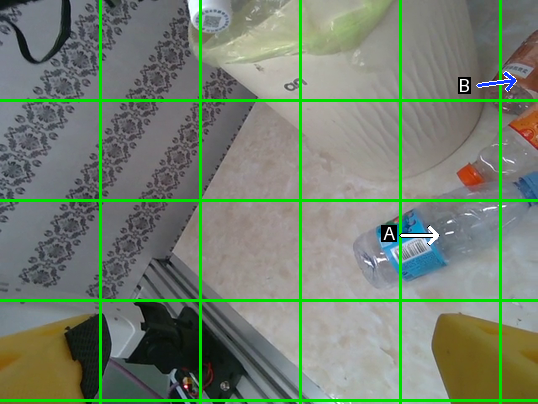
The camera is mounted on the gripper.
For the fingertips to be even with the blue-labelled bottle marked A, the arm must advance 9 in.
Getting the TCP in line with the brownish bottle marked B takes 10 in right and 2 in up.
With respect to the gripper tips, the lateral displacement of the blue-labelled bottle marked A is 7 in right.
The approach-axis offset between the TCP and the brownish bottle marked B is 12 in.
